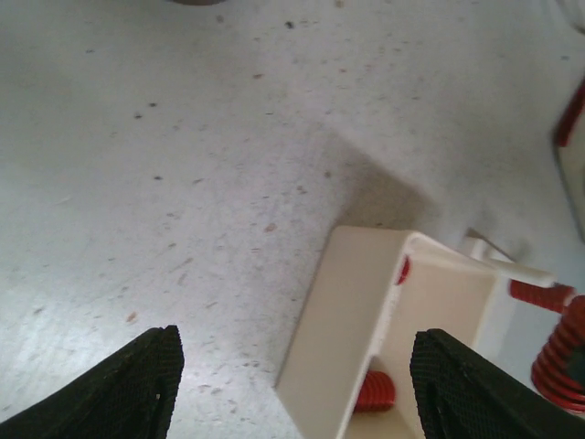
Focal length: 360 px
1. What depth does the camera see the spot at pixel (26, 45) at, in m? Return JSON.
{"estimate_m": 0.149}
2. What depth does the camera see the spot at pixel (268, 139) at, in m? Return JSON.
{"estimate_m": 0.217}
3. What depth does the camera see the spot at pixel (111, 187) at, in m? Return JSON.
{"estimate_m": 0.175}
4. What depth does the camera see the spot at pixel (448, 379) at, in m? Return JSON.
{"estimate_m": 0.074}
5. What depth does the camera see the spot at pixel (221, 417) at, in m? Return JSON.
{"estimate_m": 0.232}
